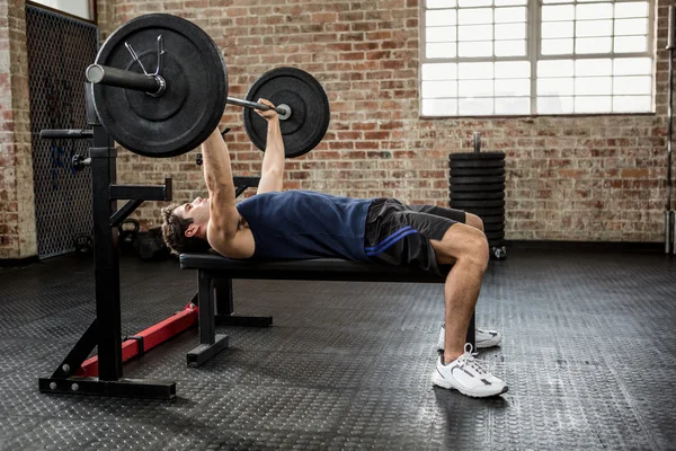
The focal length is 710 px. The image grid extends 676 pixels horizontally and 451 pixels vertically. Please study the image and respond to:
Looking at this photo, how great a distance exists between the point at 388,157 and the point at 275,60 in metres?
1.23

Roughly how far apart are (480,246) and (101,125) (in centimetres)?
126

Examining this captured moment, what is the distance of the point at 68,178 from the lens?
224 inches

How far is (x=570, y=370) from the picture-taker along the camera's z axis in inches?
97.5

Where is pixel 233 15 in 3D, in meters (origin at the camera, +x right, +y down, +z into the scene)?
(-0.86, -1.74, 5.89)

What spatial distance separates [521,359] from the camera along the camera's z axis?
263cm

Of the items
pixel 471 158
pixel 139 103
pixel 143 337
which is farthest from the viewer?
pixel 471 158

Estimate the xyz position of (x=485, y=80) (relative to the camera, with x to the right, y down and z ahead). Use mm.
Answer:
(1166, -1148, 5625)

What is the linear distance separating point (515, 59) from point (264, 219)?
12.4ft

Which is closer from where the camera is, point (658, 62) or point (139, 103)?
point (139, 103)

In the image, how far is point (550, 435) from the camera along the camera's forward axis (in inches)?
75.1

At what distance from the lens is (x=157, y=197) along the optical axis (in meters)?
2.19

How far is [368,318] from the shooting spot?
334 centimetres

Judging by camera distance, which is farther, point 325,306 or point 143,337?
point 325,306

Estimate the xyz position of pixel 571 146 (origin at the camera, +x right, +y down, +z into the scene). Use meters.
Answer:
(1.80, -0.61, 5.48)

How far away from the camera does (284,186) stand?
595cm

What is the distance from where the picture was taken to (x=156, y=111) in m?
2.10

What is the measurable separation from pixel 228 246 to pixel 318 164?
3531mm

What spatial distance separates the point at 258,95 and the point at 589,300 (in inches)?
78.8

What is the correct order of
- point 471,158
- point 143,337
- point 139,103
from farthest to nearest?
point 471,158
point 143,337
point 139,103

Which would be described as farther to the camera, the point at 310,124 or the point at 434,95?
the point at 434,95

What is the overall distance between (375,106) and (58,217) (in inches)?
105

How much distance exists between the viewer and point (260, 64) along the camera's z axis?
5.86m
